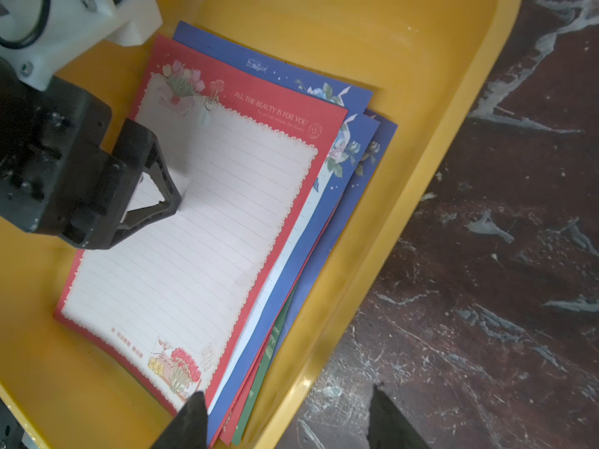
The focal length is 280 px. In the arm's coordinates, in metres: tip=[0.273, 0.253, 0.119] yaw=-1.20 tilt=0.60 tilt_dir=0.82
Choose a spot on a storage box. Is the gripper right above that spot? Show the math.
Storage box: pixel (419, 50)
Where the gripper would land: (310, 368)
Offset right in the picture ~ 0.058 m
Offset up in the picture ~ 0.171 m
Picture right, in the arm's axes = (cos(yaw), sin(yaw)) = (cos(-1.20), sin(-1.20)) = (0.362, -0.932)
Picture up, in the arm's axes = (-sin(yaw), cos(yaw)) = (0.932, 0.362)
Move = offset right * picture right + offset up * picture up = 0.058 * (0.362, -0.932) + 0.171 * (0.932, 0.362) = (0.180, 0.008) m
Goal = tip + move = (0.273, 0.253) + (0.180, 0.008) = (0.453, 0.261) m
Distance to move = sqrt(0.180**2 + 0.008**2) = 0.180 m
Lined up (within 0.02 m)? 0.180 >= 0.02, so no
